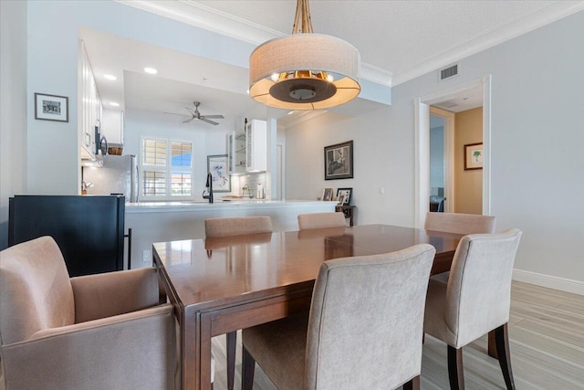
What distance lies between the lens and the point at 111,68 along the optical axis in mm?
3023

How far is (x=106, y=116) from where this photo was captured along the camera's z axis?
4426 mm

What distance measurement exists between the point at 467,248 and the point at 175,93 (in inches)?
178

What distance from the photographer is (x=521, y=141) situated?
2.92 meters

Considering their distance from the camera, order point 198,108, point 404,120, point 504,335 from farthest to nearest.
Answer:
point 198,108
point 404,120
point 504,335

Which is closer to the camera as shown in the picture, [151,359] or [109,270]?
[151,359]

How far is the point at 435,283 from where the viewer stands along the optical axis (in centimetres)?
156

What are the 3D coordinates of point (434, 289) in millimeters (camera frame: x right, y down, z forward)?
(793, 527, 1486)

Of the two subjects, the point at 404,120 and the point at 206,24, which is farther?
the point at 404,120

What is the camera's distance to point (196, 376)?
28.9 inches

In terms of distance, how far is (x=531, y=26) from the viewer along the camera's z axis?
2.81 metres

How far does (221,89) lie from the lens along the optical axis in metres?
3.57

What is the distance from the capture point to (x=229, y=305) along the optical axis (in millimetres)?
784

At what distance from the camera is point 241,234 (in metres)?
1.88

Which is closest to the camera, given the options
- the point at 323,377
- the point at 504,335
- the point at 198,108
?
the point at 323,377

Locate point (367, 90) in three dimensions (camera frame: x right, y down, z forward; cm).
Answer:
(113, -157, 403)

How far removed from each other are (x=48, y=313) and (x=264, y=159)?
3879 millimetres

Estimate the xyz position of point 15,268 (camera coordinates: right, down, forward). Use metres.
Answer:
(-0.73, 0.19, 0.71)

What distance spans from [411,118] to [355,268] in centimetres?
393

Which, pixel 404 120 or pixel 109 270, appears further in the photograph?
pixel 404 120

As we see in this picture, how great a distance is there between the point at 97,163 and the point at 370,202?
4303 millimetres

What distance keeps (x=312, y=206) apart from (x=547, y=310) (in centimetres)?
244

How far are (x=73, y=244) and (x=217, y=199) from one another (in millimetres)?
4319
